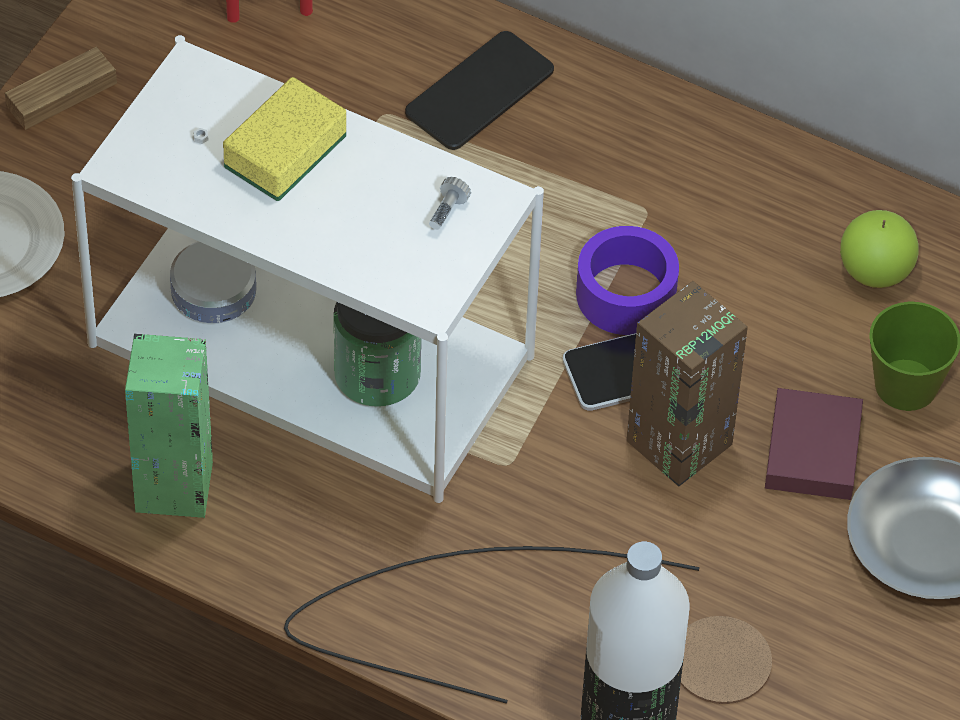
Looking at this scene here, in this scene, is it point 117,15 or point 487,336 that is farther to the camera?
point 117,15

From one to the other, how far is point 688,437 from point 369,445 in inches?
12.32

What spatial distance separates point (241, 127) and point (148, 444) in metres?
0.310

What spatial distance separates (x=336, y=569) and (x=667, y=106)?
666mm

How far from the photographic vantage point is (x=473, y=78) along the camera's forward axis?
164.40 inches

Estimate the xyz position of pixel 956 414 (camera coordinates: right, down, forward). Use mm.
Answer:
(470, 54, 3950)

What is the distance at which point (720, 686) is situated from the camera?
3756 millimetres

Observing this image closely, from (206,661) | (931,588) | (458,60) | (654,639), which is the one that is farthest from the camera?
(206,661)

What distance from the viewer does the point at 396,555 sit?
3.838 meters

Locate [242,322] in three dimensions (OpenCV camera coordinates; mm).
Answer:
(-236, -37, 3974)

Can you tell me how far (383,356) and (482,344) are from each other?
15.4cm

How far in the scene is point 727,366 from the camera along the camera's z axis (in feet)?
12.429

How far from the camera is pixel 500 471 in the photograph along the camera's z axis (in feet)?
12.788

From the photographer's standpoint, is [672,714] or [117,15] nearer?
[672,714]

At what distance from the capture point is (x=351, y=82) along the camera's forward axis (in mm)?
4180

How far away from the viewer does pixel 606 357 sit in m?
3.970

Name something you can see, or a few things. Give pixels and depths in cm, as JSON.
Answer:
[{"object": "cup", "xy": [912, 353], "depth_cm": 397.5}]

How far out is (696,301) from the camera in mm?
3778
